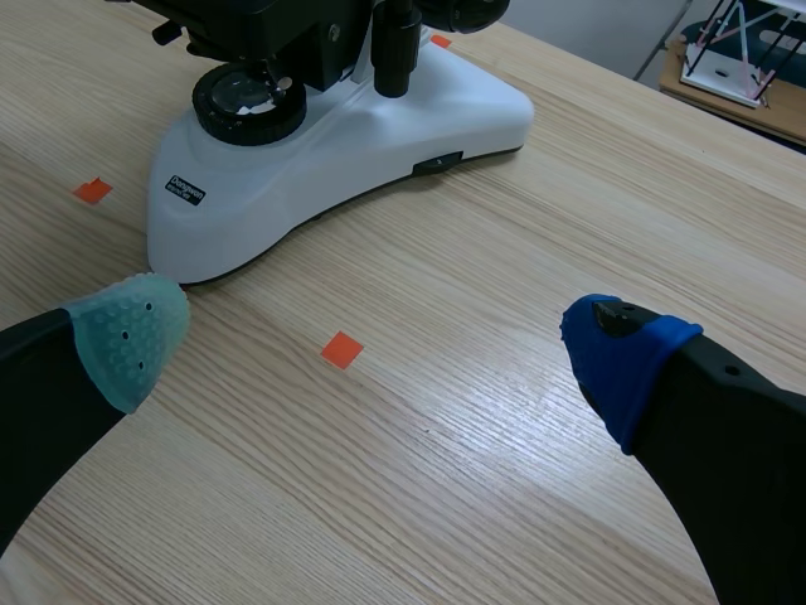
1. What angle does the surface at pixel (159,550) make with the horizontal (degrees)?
about 0 deg
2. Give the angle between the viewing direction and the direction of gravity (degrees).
about 30 deg
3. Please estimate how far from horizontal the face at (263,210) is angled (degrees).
about 81 deg
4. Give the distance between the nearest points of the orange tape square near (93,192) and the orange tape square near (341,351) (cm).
about 20 centimetres
